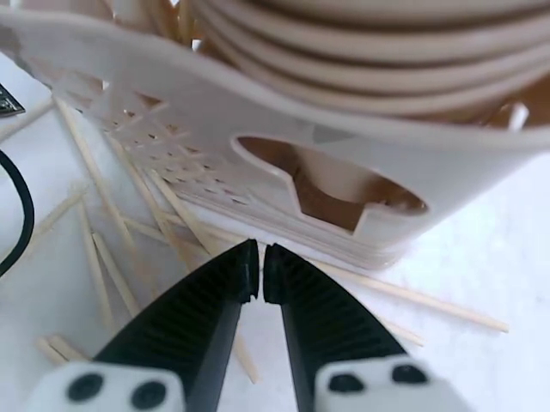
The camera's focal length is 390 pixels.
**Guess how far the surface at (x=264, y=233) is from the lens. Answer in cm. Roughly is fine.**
Somewhere near 22 cm.

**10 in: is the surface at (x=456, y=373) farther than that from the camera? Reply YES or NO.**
NO

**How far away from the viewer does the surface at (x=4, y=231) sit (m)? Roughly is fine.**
I'd estimate 0.24 m.

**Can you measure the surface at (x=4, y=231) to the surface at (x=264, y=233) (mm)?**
roughly 163 mm

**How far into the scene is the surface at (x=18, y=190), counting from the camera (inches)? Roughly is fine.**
Depth: 10 in.

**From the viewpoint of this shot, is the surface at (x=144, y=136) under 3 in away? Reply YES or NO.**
NO

